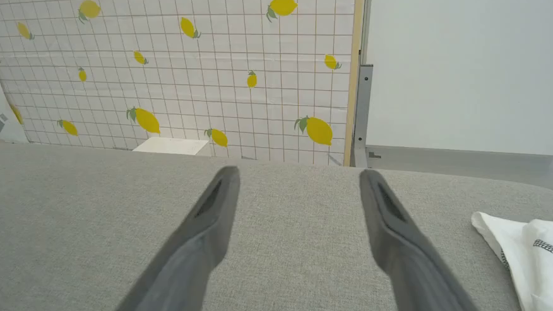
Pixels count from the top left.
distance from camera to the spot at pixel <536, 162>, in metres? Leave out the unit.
1.026
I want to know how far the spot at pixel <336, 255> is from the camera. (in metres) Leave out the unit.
0.289
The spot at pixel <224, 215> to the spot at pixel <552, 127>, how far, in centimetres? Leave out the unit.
126.9
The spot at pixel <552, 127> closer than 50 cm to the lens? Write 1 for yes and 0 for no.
0
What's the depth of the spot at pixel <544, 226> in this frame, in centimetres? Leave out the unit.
27.4
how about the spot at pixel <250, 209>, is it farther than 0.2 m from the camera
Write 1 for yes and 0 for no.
1
